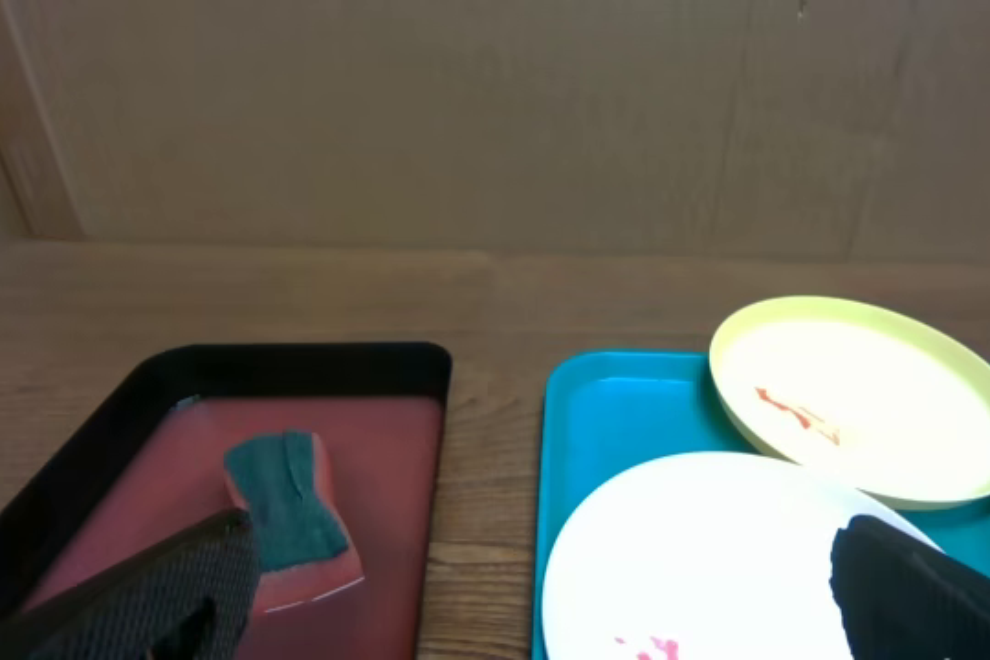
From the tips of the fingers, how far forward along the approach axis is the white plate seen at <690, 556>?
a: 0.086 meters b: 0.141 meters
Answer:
b
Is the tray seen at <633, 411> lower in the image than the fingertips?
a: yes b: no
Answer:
b
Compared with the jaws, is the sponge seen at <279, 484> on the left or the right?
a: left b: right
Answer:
a
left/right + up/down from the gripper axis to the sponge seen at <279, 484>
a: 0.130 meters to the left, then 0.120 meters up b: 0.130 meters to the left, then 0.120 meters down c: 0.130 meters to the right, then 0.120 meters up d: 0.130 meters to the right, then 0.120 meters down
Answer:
b
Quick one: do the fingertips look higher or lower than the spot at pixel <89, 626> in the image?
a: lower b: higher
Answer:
b
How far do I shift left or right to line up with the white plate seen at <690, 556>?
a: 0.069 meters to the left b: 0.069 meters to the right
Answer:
b
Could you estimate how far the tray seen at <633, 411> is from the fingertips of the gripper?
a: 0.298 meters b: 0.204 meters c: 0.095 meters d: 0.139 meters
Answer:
a
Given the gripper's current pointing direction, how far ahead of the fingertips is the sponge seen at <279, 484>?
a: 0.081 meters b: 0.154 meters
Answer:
b
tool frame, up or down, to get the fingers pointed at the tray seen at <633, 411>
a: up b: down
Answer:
b
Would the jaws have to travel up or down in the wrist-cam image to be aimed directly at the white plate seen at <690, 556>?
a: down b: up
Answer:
a
